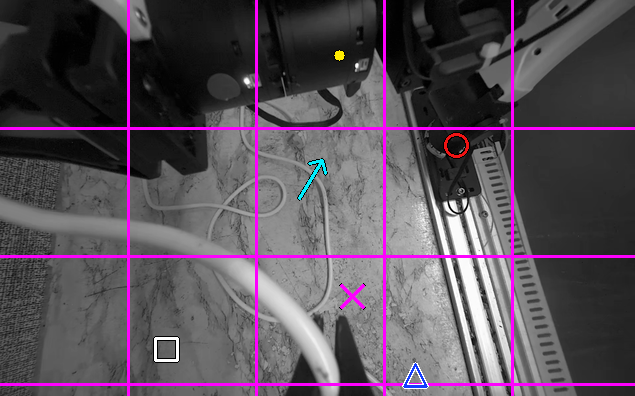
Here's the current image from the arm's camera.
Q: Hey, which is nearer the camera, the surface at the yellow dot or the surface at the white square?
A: The surface at the yellow dot
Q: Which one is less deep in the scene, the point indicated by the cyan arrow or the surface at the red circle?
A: The surface at the red circle
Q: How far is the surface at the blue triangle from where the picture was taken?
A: Around 32.5 centimeters
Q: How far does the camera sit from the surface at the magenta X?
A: Around 35.5 centimeters
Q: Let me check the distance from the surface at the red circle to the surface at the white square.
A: Around 55.9 centimeters
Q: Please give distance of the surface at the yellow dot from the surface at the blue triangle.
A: Around 39.6 centimeters
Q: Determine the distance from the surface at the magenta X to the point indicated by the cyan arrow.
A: Around 22.2 centimeters
